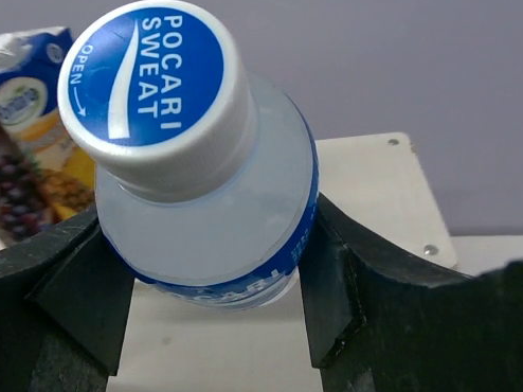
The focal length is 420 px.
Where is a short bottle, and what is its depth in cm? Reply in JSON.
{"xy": [201, 149], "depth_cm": 6.8}
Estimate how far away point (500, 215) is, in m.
0.754
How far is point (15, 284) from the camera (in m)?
0.063
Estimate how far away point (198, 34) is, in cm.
7.5
